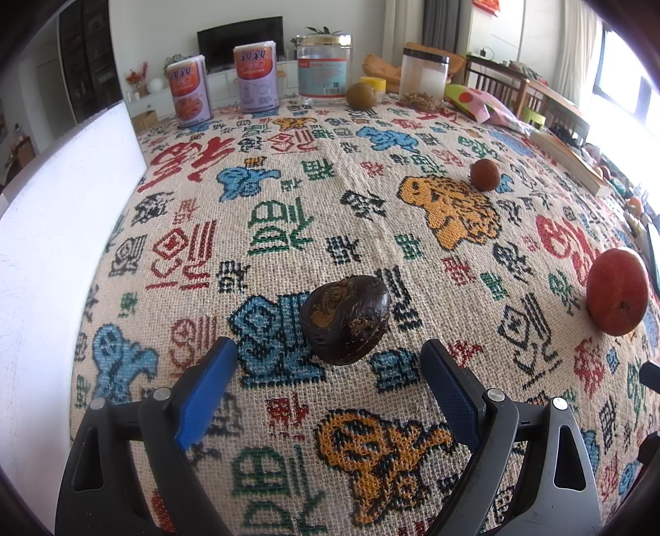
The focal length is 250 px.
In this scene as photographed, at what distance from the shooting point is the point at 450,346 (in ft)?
0.381

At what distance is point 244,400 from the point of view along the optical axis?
0.332 feet

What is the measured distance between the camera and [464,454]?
0.268ft

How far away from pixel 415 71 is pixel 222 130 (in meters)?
0.336

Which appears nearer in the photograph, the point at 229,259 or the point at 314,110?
the point at 229,259

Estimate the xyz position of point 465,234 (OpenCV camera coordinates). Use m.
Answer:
(0.102, -0.028, 0.167)

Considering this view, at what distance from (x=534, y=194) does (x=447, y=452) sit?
28.7 cm

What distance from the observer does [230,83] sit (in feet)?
6.225

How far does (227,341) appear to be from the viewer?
4.12 inches

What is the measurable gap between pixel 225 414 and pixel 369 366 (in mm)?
71

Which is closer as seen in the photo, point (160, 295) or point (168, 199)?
point (160, 295)

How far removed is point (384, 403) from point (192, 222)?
0.582 ft

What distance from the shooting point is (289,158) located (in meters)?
0.231

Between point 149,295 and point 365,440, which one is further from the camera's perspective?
point 149,295

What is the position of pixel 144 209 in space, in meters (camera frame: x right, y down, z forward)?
(-0.171, -0.060, 0.189)

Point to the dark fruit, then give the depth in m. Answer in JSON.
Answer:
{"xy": [345, 320], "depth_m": 0.095}

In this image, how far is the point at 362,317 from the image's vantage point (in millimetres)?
95

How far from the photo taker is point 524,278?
5.60 inches
